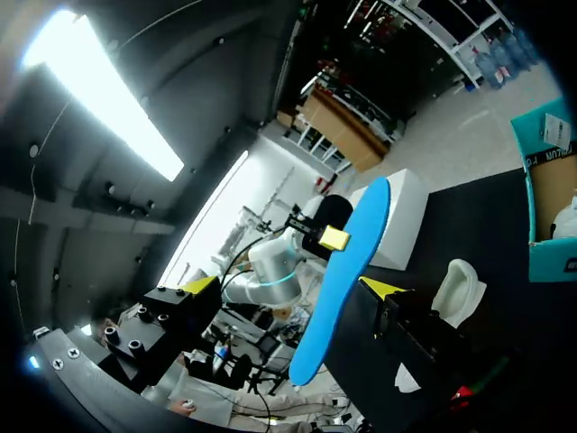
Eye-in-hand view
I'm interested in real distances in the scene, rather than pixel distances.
From pixel (433, 135) to pixel (384, 114) it is 1.32m.
Pixel (423, 162) has a depth from the camera of 1.87m.
In the depth comparison of pixel (433, 135) and pixel (352, 317), the closer one is pixel (352, 317).
Of the two, pixel (255, 94) and pixel (384, 114), the one nearest the camera is pixel (384, 114).
The vector from pixel (255, 94) to pixel (423, 162) has a length of 3.98m.
From the camera's viewpoint, the farther of pixel (311, 179) and pixel (432, 188) is pixel (311, 179).
